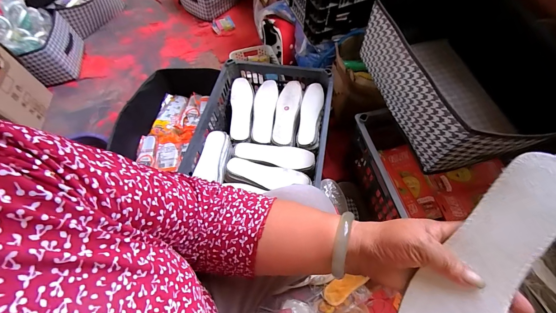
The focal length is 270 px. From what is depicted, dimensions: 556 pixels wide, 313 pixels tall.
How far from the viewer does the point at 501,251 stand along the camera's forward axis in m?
0.24

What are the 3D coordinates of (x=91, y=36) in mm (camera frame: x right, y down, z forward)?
(-1063, -684, 1516)

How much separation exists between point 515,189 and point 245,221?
0.27 metres

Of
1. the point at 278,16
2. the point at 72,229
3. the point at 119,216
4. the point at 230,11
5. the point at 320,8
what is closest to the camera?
the point at 72,229

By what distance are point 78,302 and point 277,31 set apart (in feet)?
3.54

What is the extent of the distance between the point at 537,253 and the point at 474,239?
4.3 cm

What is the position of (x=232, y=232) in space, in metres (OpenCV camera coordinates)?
(-0.053, 0.090, 0.313)

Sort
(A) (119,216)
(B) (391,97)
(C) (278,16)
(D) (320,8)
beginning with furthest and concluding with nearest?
(C) (278,16), (D) (320,8), (B) (391,97), (A) (119,216)

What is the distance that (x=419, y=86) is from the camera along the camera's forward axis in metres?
0.56

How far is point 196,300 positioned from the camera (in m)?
0.26

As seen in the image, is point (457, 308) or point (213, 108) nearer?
point (457, 308)

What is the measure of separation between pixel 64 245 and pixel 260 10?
46.47 inches

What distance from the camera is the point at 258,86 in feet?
2.98

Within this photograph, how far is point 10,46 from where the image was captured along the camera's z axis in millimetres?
1122

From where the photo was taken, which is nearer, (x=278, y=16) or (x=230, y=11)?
(x=278, y=16)

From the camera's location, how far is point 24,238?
0.16 m

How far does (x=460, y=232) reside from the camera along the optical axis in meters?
0.25

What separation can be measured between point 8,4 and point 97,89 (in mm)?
562

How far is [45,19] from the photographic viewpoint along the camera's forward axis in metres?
1.32

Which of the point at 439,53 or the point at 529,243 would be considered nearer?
the point at 529,243

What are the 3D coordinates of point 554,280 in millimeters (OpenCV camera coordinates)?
(611, 274, 587)

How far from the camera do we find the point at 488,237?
0.24m

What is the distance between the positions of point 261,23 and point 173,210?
108.4 cm
